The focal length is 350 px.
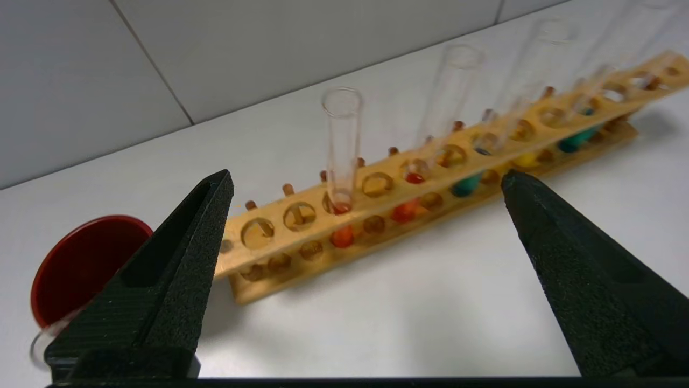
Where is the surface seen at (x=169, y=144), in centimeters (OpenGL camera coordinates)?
(-19.5, 5.3, -39.3)

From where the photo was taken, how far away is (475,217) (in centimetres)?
32.1

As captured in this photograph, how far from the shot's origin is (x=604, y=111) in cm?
26.6

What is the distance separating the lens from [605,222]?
0.311 meters

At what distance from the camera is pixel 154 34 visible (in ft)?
0.998

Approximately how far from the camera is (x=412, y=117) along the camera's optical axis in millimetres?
389

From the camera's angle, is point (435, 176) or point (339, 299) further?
point (339, 299)

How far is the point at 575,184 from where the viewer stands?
332 millimetres

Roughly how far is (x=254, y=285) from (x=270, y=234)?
0.252 ft

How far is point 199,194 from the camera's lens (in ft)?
0.337

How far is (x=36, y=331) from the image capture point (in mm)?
297

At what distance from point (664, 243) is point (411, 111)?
0.260 metres

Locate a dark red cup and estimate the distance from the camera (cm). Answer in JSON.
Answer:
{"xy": [80, 264], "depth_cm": 24.9}

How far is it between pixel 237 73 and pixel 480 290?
0.318 m

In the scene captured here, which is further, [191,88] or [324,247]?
[191,88]

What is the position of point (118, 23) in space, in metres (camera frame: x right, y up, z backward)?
(-0.186, 0.140, -0.287)

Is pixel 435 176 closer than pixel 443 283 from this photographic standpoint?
Yes

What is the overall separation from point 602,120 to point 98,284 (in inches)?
16.01
